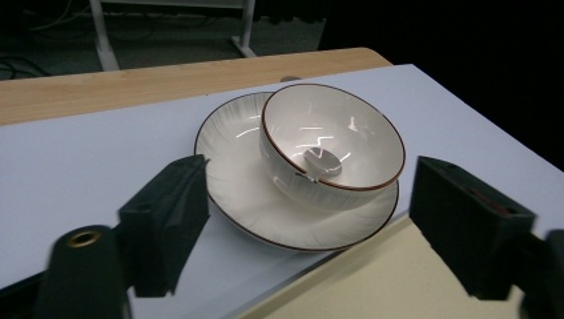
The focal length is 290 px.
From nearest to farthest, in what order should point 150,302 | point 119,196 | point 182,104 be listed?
1. point 150,302
2. point 119,196
3. point 182,104

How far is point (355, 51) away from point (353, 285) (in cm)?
47.2

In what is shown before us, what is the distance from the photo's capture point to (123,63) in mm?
1496

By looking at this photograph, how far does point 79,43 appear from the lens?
1.54m

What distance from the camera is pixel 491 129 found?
17.10 inches

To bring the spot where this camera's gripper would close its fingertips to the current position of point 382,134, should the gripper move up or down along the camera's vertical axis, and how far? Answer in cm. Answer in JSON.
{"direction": "up", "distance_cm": 2.9}

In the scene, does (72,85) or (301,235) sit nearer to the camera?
(301,235)

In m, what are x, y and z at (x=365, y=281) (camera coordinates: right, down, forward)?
(0.063, 0.093, 0.220)

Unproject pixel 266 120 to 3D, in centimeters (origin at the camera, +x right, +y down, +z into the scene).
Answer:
(-1.2, -3.1, 23.0)

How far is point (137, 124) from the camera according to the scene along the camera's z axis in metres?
0.28

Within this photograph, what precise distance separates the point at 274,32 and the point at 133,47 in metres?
0.98

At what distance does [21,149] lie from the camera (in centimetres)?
23.5

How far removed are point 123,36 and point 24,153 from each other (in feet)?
5.73

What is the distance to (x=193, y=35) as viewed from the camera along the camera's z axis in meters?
1.85

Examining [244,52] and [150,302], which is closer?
[150,302]

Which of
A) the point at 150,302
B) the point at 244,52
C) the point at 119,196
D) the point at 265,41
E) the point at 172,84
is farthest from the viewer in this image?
the point at 265,41

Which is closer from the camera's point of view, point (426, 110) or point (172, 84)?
point (172, 84)

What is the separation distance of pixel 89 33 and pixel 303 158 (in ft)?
6.21

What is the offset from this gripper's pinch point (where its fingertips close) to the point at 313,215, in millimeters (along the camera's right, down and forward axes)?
(17, 40, 133)

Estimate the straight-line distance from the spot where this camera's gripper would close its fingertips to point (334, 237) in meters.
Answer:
0.12

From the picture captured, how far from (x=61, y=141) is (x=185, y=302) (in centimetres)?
18.0

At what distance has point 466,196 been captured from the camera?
74 mm

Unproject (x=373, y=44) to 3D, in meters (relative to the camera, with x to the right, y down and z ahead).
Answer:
(0.346, -0.440, 1.096)

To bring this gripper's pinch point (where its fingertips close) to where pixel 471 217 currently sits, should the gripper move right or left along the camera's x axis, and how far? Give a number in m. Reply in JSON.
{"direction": "right", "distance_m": 0.038}

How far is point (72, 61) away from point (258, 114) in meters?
1.58

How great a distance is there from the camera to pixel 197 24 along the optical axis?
1.97 meters

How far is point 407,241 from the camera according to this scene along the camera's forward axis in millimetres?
253
